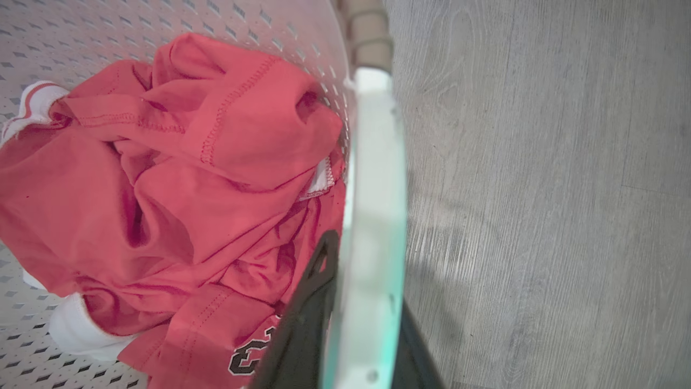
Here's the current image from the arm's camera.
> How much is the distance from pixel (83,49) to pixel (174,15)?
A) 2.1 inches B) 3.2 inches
B
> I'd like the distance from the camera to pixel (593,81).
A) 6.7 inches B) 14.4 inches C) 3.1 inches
B
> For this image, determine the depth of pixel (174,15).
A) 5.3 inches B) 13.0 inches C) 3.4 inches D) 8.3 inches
A
